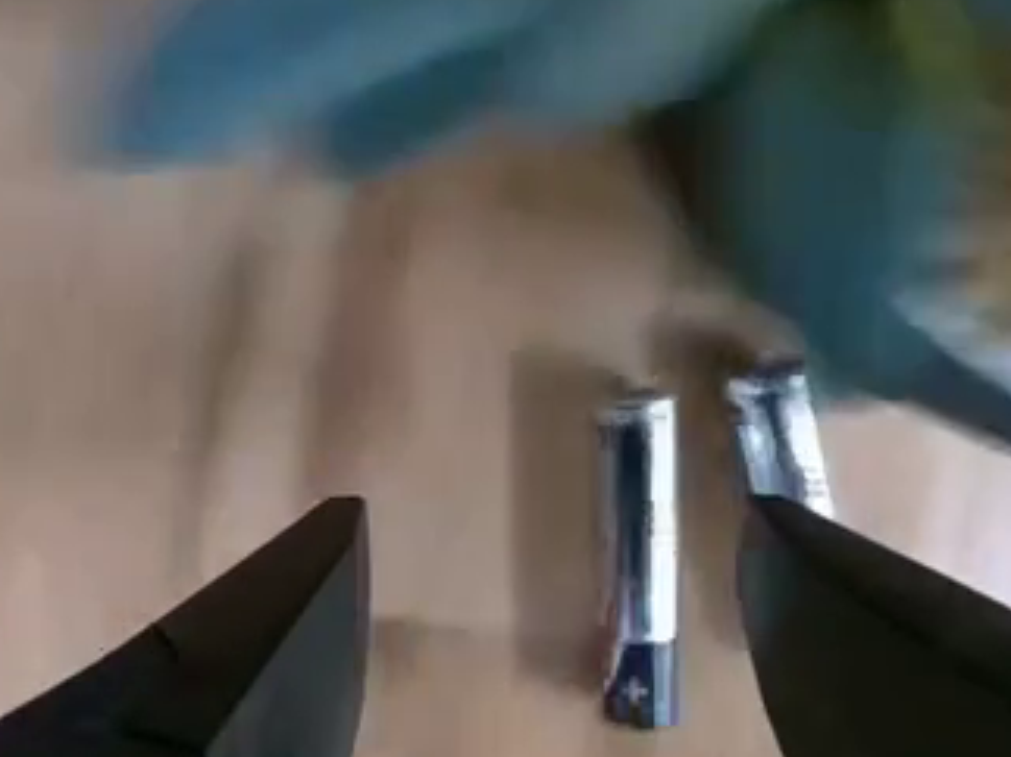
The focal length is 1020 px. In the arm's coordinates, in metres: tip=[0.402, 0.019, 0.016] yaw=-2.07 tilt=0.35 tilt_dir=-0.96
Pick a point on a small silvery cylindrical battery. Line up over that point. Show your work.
Small silvery cylindrical battery: pixel (636, 423)
Going straight down, the gripper lands at: (517, 498)
Offset right in the image: about 0.015 m
Offset up in the image: about 0.010 m
Image right, in the arm's axes = (cos(yaw), sin(yaw)) = (cos(-2.07), sin(-2.07)) = (-0.479, -0.878)
Image up, in the arm's axes = (-sin(yaw), cos(yaw)) = (0.878, -0.479)
Move = offset right * image right + offset up * image up = 0.015 * (-0.479, -0.878) + 0.010 * (0.878, -0.479) = (0.002, -0.018) m
Target = tip + move = (0.402, 0.019) + (0.002, -0.018) = (0.404, 0.001) m
Distance to move = sqrt(0.002^2 + (-0.018)^2) = 0.018 m
Lined up before moving (within 0.02 m)? 0.018 < 0.02, so yes
